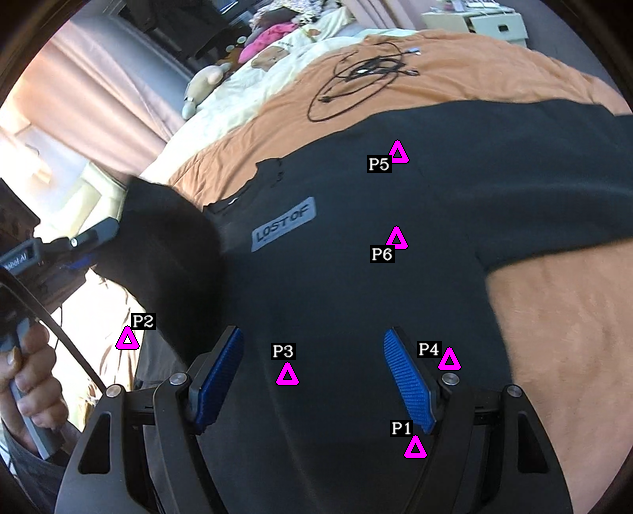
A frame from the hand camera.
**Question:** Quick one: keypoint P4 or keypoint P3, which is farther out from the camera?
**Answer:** keypoint P3

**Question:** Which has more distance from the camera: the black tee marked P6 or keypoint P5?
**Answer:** keypoint P5

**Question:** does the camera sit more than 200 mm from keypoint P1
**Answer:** No

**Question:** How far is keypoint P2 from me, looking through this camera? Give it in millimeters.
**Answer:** 528

